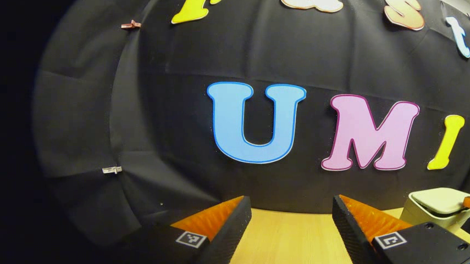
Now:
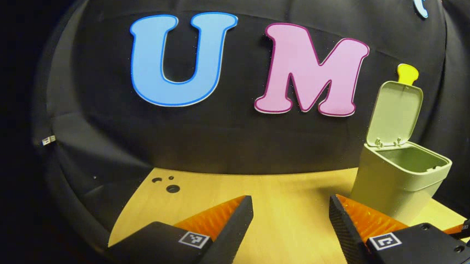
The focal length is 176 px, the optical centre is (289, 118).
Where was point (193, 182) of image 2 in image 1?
[258, 218]
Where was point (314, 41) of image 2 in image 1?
[371, 109]
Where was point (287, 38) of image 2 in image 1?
[349, 109]
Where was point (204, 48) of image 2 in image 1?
[279, 118]
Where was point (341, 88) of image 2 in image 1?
[394, 147]
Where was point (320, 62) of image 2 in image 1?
[377, 127]
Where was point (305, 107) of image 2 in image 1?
[363, 165]
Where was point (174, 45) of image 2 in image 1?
[251, 111]
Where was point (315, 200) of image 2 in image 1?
hidden
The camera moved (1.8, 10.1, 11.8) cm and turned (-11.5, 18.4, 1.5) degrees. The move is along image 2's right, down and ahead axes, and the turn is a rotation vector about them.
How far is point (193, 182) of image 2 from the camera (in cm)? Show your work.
In image 1: (258, 218)
Lens distortion: too large to triangulate
Estimated depth ≈ 53.2 cm
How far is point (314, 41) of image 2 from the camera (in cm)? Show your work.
In image 1: (371, 109)
Lens distortion: too large to triangulate
Estimated depth ≈ 47.4 cm
